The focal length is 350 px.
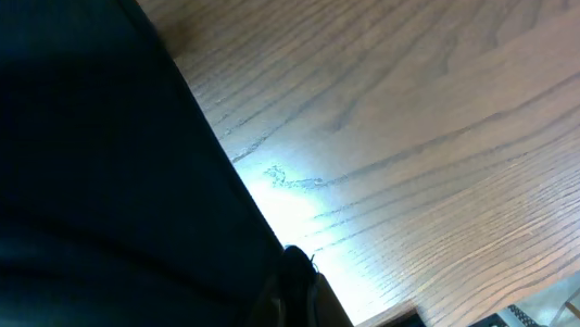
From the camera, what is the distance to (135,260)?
0.699 ft

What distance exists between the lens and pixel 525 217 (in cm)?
30.0

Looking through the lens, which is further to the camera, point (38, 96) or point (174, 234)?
point (174, 234)

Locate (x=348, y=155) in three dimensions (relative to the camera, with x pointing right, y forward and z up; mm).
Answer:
(39, 238, 5)

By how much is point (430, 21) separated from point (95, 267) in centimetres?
24.8

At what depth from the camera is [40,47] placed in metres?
0.173

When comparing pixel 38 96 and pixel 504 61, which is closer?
pixel 38 96

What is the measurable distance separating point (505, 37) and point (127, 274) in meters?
0.280

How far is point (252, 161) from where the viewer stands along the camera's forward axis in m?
0.225

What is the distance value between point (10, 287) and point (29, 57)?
129mm

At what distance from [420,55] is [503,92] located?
0.239 ft

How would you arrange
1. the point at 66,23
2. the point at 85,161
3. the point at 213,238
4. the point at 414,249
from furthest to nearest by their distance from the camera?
the point at 414,249 > the point at 213,238 > the point at 85,161 > the point at 66,23

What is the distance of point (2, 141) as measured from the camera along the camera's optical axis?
183 mm

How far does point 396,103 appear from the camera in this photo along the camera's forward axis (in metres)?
0.229

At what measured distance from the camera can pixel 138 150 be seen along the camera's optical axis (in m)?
0.197

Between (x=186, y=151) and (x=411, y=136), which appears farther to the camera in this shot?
(x=411, y=136)

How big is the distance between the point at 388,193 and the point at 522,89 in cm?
11.8

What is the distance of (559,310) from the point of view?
183.6 cm

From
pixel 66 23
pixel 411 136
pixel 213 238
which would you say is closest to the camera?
pixel 66 23

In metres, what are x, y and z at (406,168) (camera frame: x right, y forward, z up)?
(0.084, 0.252, -0.004)

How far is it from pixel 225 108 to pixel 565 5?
0.225m

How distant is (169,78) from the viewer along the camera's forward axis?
191mm

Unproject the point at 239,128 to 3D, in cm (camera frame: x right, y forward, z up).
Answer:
(-3.0, 21.4, 2.1)
